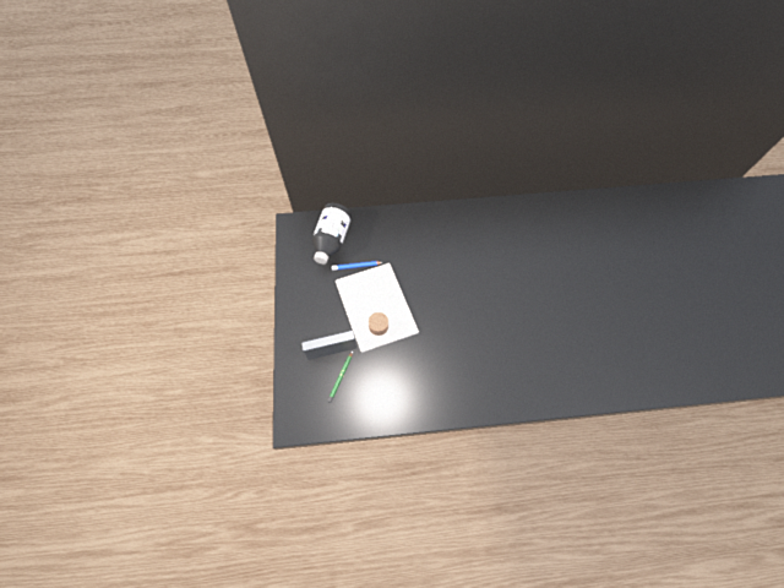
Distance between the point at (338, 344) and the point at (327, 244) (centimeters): 24.5
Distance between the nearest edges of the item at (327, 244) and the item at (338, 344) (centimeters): 19.6
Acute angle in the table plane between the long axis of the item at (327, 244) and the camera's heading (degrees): 13
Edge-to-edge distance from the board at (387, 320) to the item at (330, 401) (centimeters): 1.7
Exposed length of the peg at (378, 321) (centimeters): 3.0
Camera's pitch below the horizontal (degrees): 64
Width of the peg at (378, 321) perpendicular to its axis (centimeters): 4.6
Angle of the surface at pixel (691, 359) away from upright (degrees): 90
